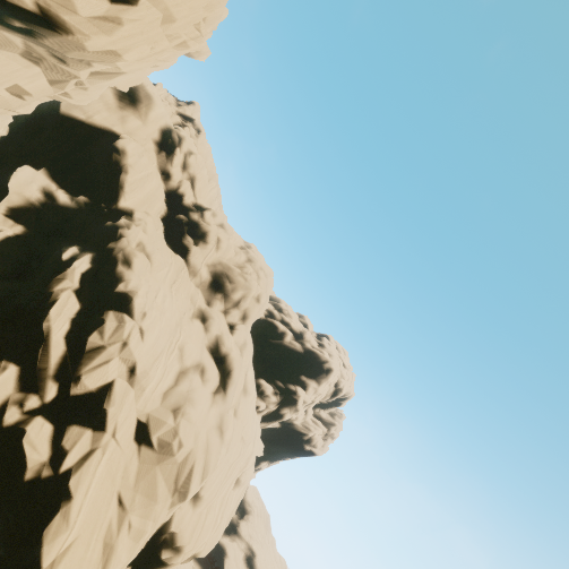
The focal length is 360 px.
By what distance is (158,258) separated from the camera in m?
24.2

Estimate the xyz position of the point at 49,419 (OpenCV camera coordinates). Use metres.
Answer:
(-10.62, 6.04, 15.70)

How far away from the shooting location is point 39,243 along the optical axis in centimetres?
1984

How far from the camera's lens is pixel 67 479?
1494cm

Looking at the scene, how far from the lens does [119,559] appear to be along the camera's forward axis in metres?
15.2

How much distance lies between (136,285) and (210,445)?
10.5m

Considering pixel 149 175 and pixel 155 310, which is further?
pixel 149 175

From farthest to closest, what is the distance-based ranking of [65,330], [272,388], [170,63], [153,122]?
[272,388] → [153,122] → [170,63] → [65,330]

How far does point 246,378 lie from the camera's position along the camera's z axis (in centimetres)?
2694

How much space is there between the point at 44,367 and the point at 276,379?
29.7 metres

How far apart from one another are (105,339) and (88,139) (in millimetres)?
17406

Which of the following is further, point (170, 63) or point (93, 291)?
point (170, 63)

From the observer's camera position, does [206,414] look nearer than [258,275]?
Yes

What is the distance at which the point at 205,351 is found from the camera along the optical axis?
82.9 ft

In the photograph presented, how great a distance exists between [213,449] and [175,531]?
16.3ft

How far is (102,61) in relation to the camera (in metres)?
14.8

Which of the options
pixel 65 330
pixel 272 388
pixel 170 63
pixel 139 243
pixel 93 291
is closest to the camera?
pixel 65 330

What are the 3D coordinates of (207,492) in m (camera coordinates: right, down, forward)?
(-4.86, 12.84, 22.11)

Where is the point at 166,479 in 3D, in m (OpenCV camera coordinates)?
(-6.24, 10.16, 18.61)

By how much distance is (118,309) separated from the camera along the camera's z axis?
19508 millimetres

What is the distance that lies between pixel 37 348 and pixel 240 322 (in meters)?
17.0

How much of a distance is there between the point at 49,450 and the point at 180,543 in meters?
10.8

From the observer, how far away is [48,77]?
56.0 feet
